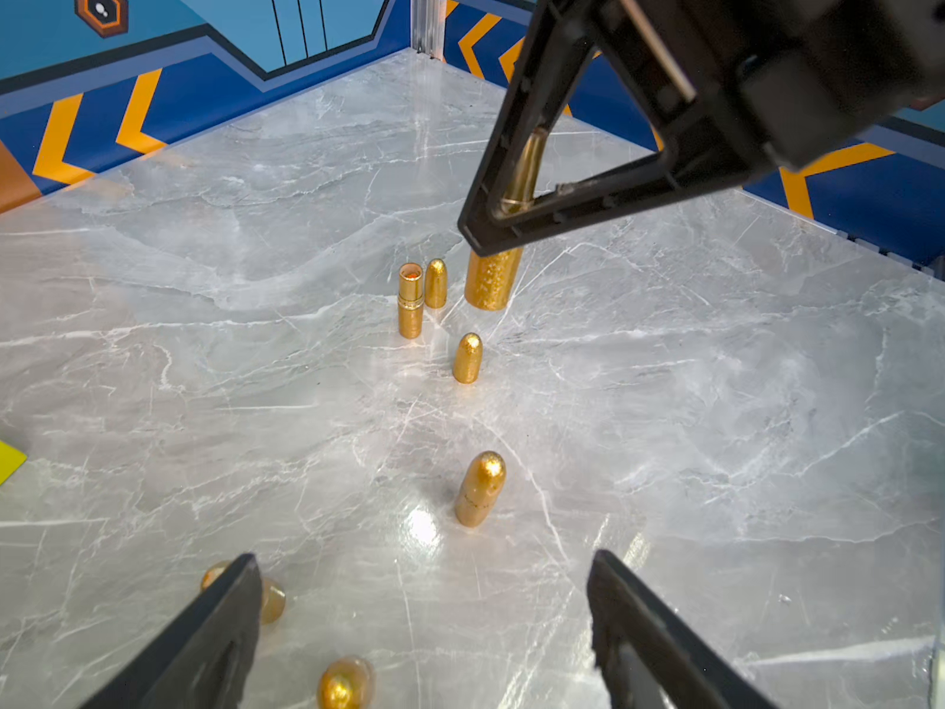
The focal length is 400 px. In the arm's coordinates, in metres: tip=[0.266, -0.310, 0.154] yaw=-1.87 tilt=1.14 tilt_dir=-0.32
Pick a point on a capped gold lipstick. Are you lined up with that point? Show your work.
Capped gold lipstick: pixel (480, 488)
Where the gripper would land if it went straight down: (412, 630)
Error right in the image ≈ 0.030 m
Error up in the image ≈ 0.048 m
Image right, in the arm's axes = (cos(yaw), sin(yaw)) = (cos(-1.87), sin(-1.87)) = (-0.295, -0.956)
Image up, in the arm's axes = (-sin(yaw), cos(yaw)) = (0.956, -0.295)
Move = error right * image right + error up * image up = 0.030 * (-0.295, -0.956) + 0.048 * (0.956, -0.295) = (0.037, -0.043) m
New position = tip + move = (0.266, -0.310) + (0.037, -0.043) = (0.303, -0.353) m
Length of the move = sqrt(0.037^2 + (-0.043)^2) = 0.057 m
Lined up (within 0.02 m)? 0.057 >= 0.02, so no
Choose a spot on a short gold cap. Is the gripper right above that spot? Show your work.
Short gold cap: pixel (468, 357)
Where the gripper would land if it went straight down: (412, 630)
Error right in the image ≈ 0.034 m
Error up in the image ≈ 0.143 m
Image right, in the arm's axes = (cos(yaw), sin(yaw)) = (cos(-1.87), sin(-1.87)) = (-0.295, -0.956)
Image up, in the arm's axes = (-sin(yaw), cos(yaw)) = (0.956, -0.295)
Move = error right * image right + error up * image up = 0.034 * (-0.295, -0.956) + 0.143 * (0.956, -0.295) = (0.127, -0.075) m
New position = tip + move = (0.266, -0.310) + (0.127, -0.075) = (0.393, -0.385) m
Length of the move = sqrt(0.127^2 + (-0.075)^2) = 0.147 m
Lined up (within 0.02 m)? 0.147 >= 0.02, so no
